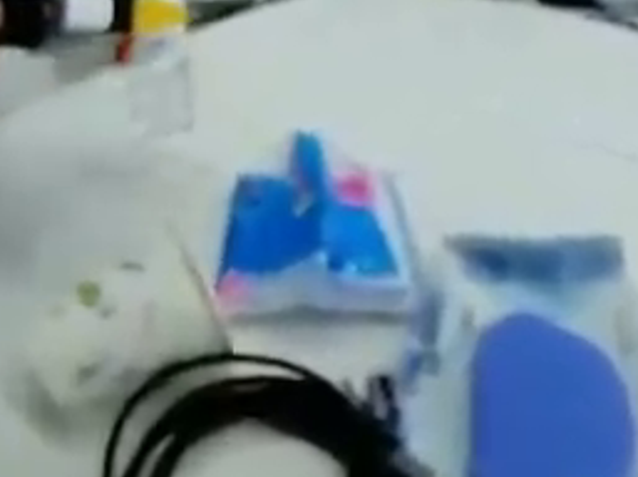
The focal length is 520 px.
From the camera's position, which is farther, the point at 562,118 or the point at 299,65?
the point at 299,65

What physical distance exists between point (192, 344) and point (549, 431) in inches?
5.92

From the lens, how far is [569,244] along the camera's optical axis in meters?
0.26

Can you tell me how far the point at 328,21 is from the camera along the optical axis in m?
0.77

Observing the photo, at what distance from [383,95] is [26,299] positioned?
368 mm

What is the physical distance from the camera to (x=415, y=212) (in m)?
0.33

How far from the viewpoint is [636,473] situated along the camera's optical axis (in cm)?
16.8

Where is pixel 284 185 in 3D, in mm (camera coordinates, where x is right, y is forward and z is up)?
(-22, 344, 35)

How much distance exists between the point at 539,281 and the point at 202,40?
2.036 ft

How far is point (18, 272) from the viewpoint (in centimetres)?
30.3

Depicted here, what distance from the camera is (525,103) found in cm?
48.2

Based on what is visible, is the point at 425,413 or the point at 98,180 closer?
the point at 425,413

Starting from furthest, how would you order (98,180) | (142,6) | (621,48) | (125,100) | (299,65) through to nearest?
(621,48), (299,65), (125,100), (98,180), (142,6)

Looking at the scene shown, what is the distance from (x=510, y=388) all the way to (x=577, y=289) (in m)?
0.08

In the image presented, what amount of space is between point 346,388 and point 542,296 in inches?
4.39

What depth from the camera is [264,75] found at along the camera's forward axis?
56.3 cm

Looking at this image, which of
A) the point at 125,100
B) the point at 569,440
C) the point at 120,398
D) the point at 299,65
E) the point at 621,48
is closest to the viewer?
the point at 569,440

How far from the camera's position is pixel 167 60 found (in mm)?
340

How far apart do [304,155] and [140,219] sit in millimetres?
119

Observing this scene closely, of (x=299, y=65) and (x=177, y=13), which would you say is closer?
(x=177, y=13)

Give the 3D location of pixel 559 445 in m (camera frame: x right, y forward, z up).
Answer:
(0.098, 0.182, -0.079)

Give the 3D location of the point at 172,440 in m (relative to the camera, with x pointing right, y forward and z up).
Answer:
(-0.058, 0.197, -0.082)

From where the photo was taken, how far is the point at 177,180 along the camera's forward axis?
384 millimetres
